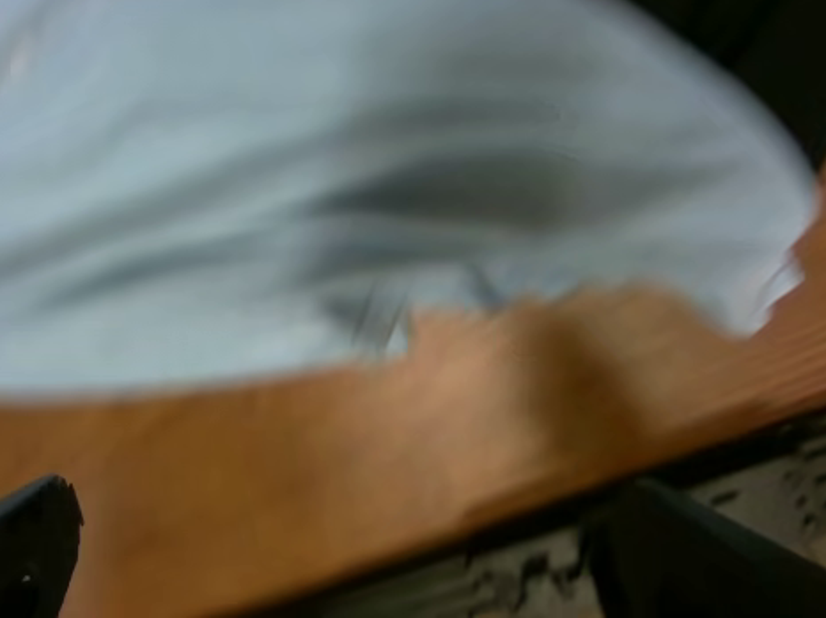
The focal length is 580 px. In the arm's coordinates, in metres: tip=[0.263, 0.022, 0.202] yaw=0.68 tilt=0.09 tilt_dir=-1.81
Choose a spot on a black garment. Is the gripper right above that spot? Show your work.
Black garment: at (798, 34)
Where the gripper would land: (381, 168)
Gap right in the image ~ 0.169 m
Gap up in the image ~ 0.061 m
Image right, in the arm's axes = (cos(yaw), sin(yaw)) = (cos(0.68), sin(0.68)) = (0.778, 0.629)
Image up, in the arm's axes = (-sin(yaw), cos(yaw)) = (-0.629, 0.778)
Move = gap right * image right + gap up * image up = 0.169 * (0.778, 0.629) + 0.061 * (-0.629, 0.778) = (0.093, 0.154) m
Goal = tip + move = (0.263, 0.022) + (0.093, 0.154) = (0.356, 0.176) m
Distance to move = sqrt(0.093**2 + 0.154**2) = 0.180 m
Lined up (within 0.02 m)? 0.180 >= 0.02, so no
